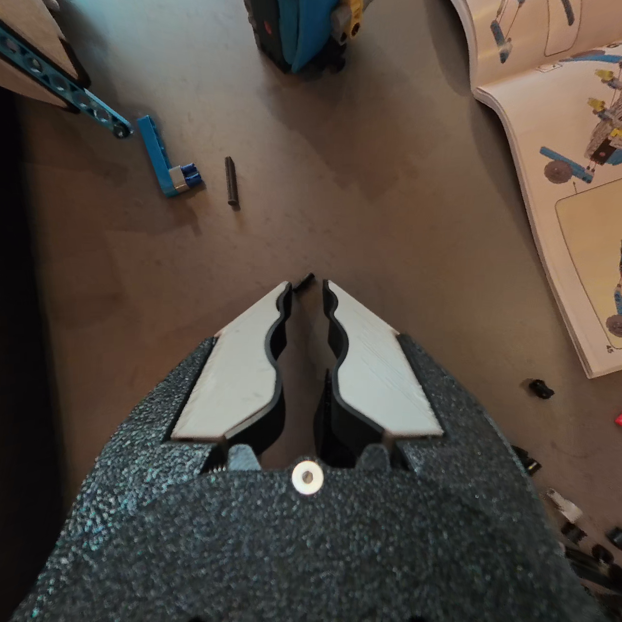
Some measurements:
The distance from the camera to the brown table at (387, 218) is 16.2cm.
The segment joining the point at (69, 343) and the brown table at (387, 218) has a length of 21.4cm.
Depth-wise, of the point at (69, 343) and the point at (246, 408), the nearer is the point at (246, 408).
Relative to the camera, the black axle at (231, 180) sits at a depth of 16.4cm.
The distance between the lens and the point at (196, 127) is 17.3cm.
The vector from the black axle at (231, 180) to the small black pin at (304, 281) has a length of 8.0cm.
The small black pin at (304, 281) sits 15.8cm from the camera.
